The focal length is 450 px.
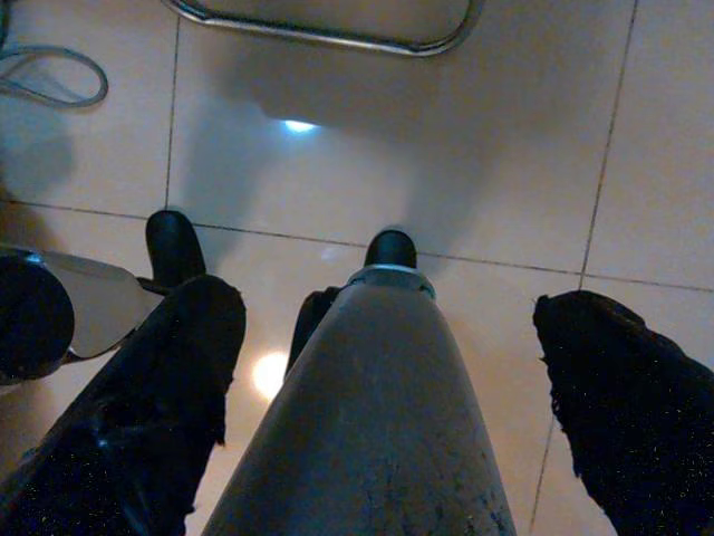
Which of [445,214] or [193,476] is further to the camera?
[445,214]

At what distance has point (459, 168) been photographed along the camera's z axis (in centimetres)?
56.5

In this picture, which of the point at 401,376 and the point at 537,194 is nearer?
the point at 401,376

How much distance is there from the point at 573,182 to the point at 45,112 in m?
0.68

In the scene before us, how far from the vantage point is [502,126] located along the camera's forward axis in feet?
1.82

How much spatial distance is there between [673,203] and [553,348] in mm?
594

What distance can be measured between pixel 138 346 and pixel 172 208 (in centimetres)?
57.0

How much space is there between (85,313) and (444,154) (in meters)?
0.42

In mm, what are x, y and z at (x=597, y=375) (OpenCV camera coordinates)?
(43, 20, 80)

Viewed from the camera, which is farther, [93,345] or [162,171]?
[162,171]

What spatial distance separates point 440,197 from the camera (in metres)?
0.57

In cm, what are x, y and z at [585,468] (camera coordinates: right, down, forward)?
(4.1, 3.7, 8.1)

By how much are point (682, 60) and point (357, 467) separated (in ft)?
2.14

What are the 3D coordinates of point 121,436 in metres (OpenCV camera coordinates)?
(-0.032, 0.023, 0.061)

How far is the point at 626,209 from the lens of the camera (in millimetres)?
568

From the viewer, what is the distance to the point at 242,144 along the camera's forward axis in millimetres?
578

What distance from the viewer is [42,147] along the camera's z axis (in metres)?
0.59

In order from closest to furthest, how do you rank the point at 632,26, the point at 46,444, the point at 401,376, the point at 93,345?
the point at 46,444 → the point at 401,376 → the point at 93,345 → the point at 632,26

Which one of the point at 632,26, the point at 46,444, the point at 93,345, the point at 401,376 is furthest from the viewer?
the point at 632,26

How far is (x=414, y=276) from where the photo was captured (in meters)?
0.34

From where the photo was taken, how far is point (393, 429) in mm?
101

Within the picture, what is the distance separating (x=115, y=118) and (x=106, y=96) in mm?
29

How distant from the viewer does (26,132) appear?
1.936ft
